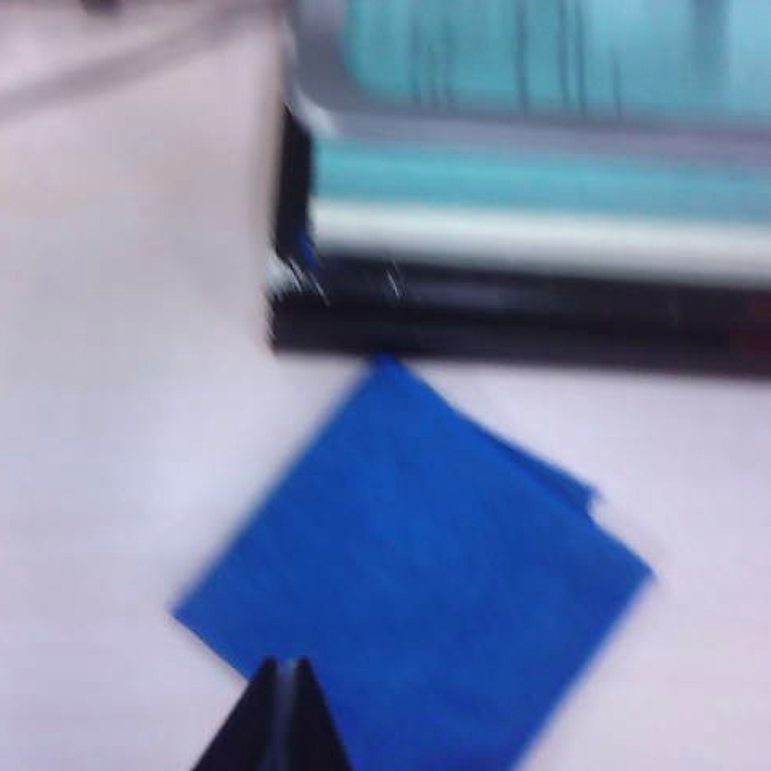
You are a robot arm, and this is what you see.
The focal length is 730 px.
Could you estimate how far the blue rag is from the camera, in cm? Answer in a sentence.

Seen from the camera, the blue rag lies at a depth of 33.0 centimetres.

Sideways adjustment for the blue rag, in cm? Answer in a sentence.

Laterally, the blue rag lies away from the gripper tips by 4.7 centimetres right.

